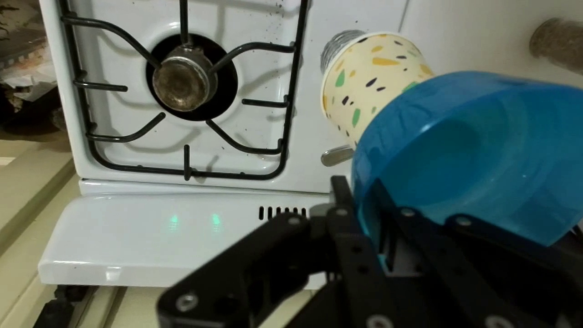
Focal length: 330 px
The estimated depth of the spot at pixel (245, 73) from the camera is 38 centimeters.
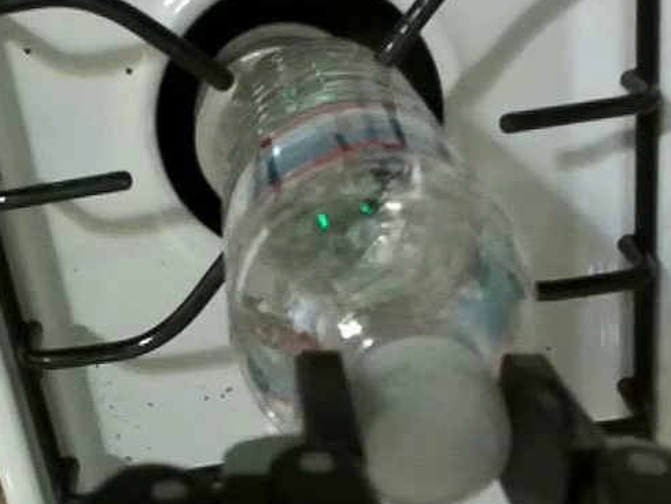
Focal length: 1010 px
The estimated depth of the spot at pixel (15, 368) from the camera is 36 centimeters.
